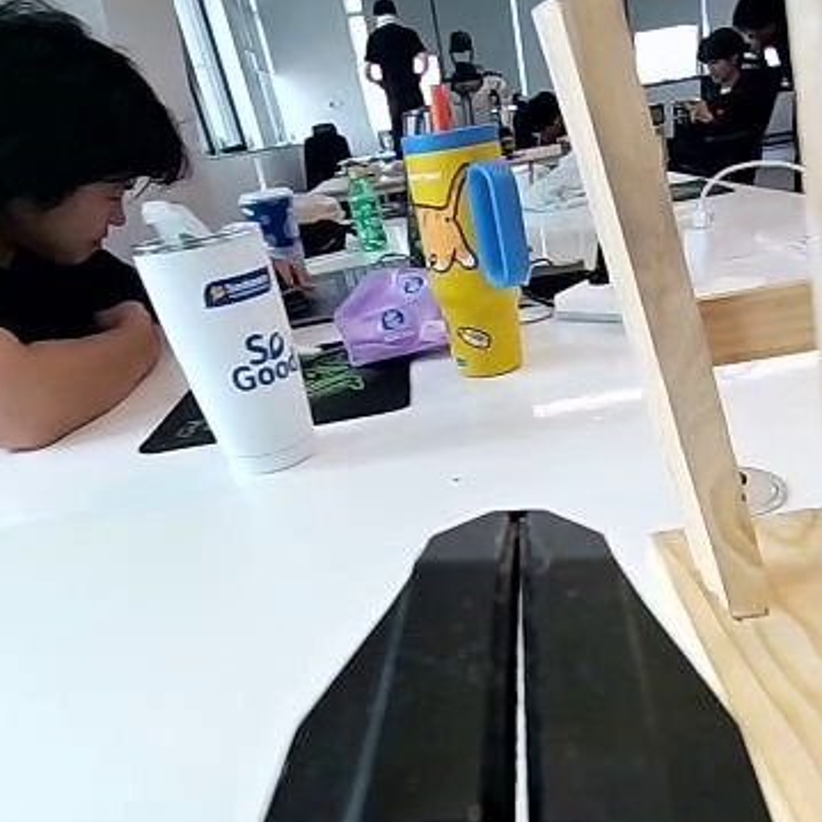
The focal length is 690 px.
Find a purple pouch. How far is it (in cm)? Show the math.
Location: (390, 319)
Edge pixels: (379, 268), (396, 356)
Size in the image = √((396 - 379)² + (356 - 268)²) = 90 px
Real size ≈ 9.2 cm
Distance from the camera = focal length × real size / size in the image = 690 × 9.2 / 90 = 70.5 cm
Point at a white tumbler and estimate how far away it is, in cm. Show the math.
Location: (211, 285)
Edge pixels: (194, 236), (267, 470)
Size in the image = √((267 - 194)² + (470 - 236)²) = 245 px
Real size ≈ 16.7 cm
Distance from the camera = focal length × real size / size in the image = 690 × 16.7 / 245 = 47.0 cm
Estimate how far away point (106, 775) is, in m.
0.28
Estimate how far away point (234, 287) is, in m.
0.47
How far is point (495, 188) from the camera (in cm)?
54.5
